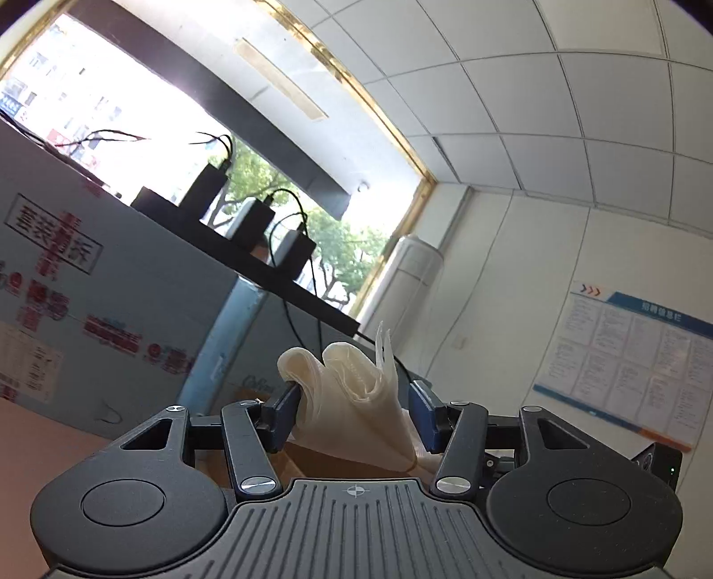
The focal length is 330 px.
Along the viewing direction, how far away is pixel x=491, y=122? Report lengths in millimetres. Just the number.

1805

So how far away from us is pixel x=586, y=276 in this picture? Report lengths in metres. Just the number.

1.787

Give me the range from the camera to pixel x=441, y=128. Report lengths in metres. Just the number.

2.151

